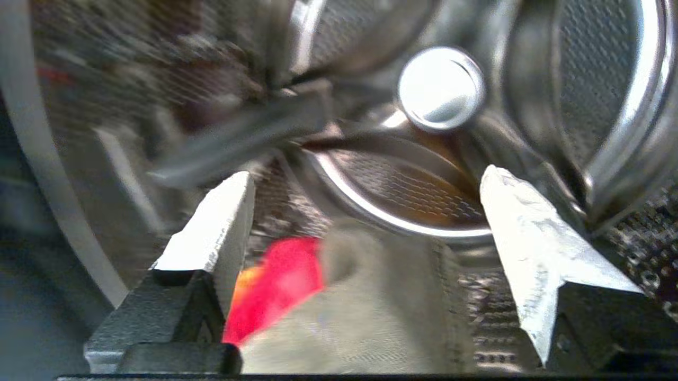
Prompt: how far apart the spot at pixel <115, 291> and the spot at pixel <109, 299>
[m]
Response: 0.006

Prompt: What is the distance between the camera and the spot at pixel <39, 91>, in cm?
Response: 21.7

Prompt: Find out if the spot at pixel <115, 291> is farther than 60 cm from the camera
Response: No

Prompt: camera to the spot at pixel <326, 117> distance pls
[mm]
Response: 552

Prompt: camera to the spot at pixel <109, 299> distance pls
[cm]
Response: 25.6

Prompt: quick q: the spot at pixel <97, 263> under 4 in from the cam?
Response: No

